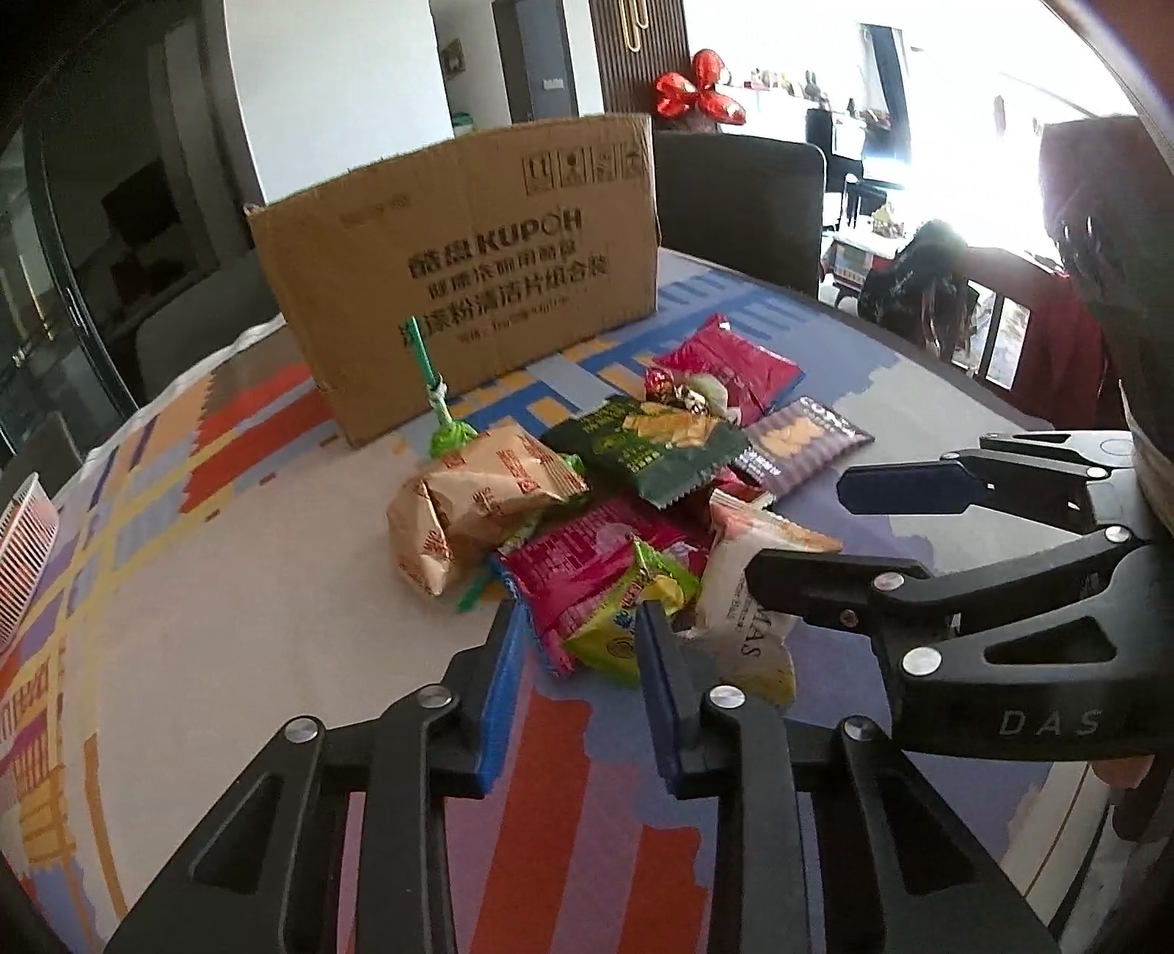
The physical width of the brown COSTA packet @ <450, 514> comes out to 0.038 metres.
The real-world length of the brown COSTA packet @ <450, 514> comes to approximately 0.076 metres.
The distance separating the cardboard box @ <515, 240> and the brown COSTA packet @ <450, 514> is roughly 0.158 metres.
